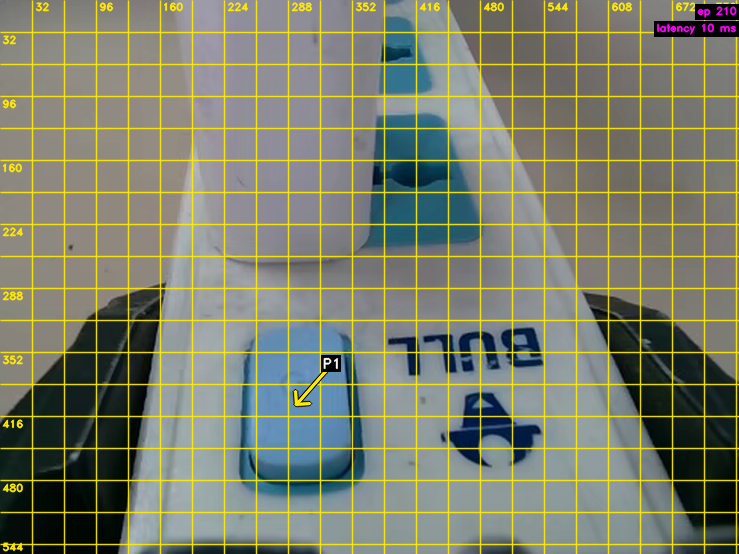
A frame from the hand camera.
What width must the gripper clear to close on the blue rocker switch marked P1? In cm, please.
1.1
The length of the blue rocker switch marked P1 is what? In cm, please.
1.8
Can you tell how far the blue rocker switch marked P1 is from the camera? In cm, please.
6.5
